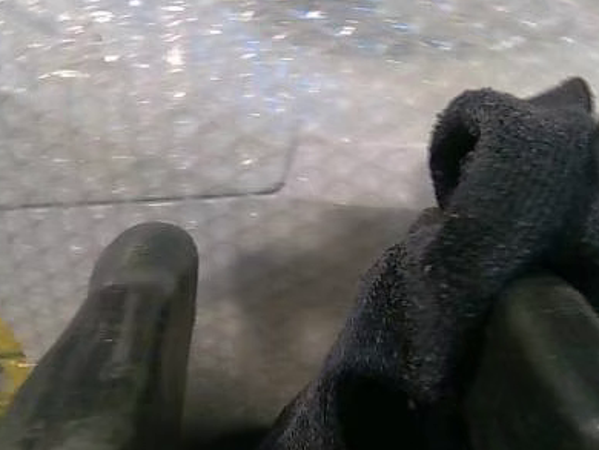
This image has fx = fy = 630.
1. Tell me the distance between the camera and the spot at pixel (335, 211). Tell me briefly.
Its depth is about 186mm.
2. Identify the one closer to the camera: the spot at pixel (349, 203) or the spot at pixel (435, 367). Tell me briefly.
The spot at pixel (435, 367) is nearer.
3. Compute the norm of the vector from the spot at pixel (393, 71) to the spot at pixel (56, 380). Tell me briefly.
Roughly 130mm.
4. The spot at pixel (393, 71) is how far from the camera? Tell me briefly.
I'd say 168mm.
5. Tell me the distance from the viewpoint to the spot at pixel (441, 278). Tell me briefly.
Looks like 84mm.
